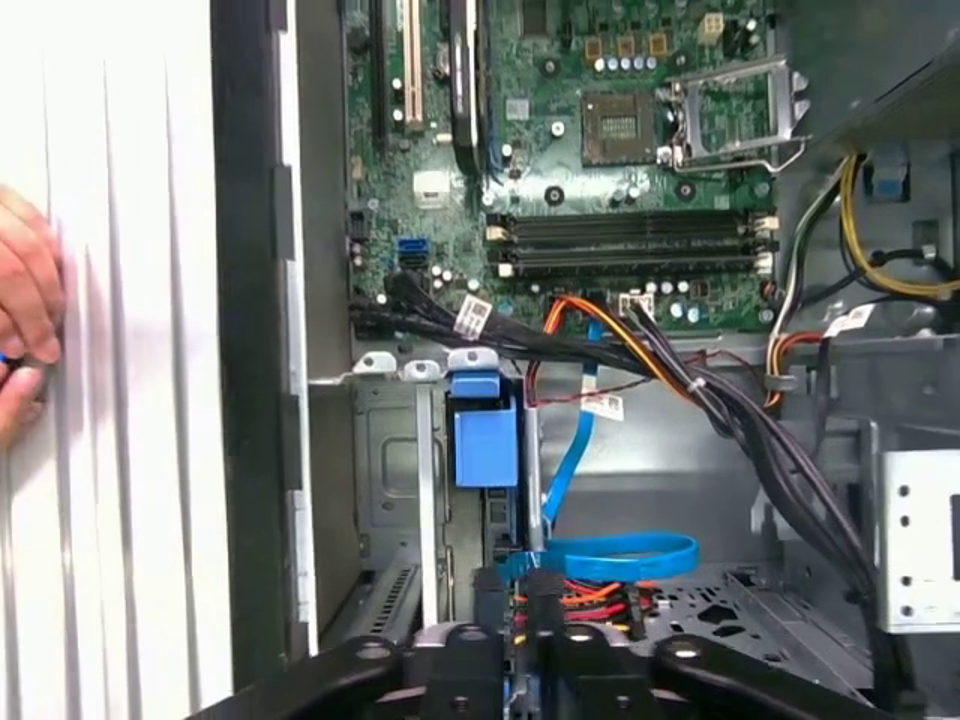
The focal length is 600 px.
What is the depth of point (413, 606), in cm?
29.1
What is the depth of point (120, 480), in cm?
37.7
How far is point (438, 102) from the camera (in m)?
0.345
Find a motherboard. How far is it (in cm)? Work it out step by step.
Position in the image: (518, 173)
Opposite edges: (348, 167), (767, 167)
Apparent size = 767 - 348 = 419 px
Real size ≈ 24.0 cm
Distance = focal length * real size / apparent size = 600 * 24.0 / 419 = 34.4 cm
